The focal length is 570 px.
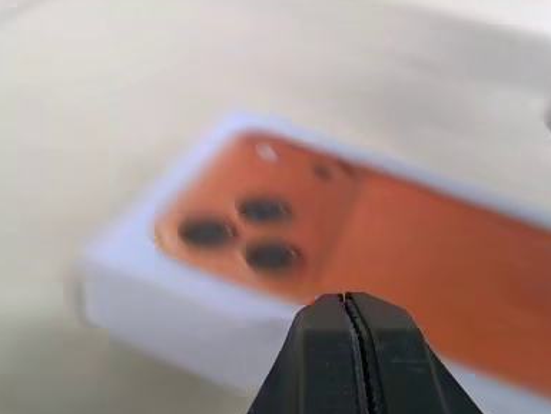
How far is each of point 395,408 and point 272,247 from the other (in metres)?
0.08

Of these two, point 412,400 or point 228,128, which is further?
point 228,128

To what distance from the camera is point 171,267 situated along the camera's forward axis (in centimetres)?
12.8

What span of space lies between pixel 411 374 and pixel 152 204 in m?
0.09

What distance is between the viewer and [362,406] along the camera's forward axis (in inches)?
2.47

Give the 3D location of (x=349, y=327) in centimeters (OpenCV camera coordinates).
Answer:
(1.0, 1.6, 7.6)

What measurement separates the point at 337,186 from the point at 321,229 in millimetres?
22

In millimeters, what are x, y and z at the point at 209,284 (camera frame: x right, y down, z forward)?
(-15, 17, 126)

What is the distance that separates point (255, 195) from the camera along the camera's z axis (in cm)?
15.4

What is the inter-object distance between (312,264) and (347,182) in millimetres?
41

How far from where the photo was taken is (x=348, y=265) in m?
0.14

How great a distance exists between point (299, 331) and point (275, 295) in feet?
0.16

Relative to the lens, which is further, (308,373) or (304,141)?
(304,141)

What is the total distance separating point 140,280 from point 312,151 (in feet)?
0.24

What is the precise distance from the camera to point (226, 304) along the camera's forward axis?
12.3 cm

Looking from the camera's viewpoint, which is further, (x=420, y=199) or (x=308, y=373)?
(x=420, y=199)

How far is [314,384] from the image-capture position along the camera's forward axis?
6.5 cm

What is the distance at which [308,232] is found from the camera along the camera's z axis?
0.474 ft

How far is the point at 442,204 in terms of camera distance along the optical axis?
0.542 ft

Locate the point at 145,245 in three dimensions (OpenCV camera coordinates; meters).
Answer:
(-0.030, 0.009, 0.132)

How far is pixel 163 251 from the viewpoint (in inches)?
5.15
